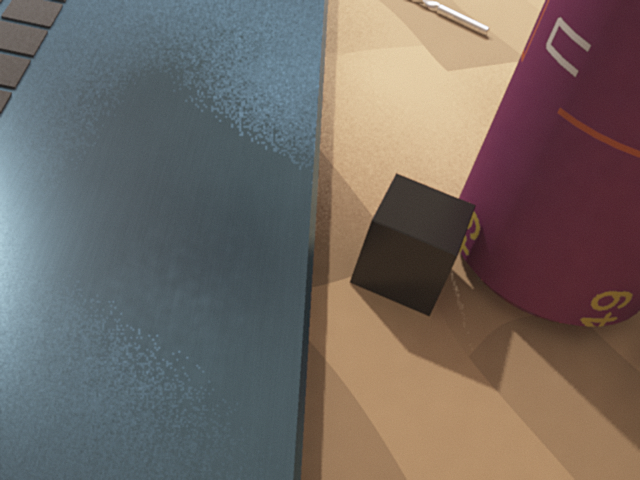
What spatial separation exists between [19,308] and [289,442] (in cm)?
6.8

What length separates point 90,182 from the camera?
0.224 meters

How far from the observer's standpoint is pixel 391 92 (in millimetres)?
318

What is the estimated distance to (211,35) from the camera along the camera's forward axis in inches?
11.62

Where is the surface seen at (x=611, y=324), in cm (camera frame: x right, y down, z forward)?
(8.4, 2.4, 23.8)

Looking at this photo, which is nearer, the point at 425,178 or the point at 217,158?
the point at 217,158

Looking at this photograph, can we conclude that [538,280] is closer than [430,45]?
Yes

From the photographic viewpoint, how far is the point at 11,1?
28.0 cm

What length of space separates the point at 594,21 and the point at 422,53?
16.2 centimetres

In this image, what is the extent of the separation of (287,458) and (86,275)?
0.067 metres

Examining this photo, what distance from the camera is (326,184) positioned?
0.267 meters

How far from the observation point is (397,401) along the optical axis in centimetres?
20.8

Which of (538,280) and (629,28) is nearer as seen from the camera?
(629,28)

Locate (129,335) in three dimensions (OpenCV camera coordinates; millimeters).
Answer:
(-44, 22, 189)

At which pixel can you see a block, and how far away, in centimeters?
[412,244], 21.9 centimeters

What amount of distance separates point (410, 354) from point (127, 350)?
0.249 ft

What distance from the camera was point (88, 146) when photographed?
0.771 feet

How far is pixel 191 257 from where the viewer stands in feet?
0.695
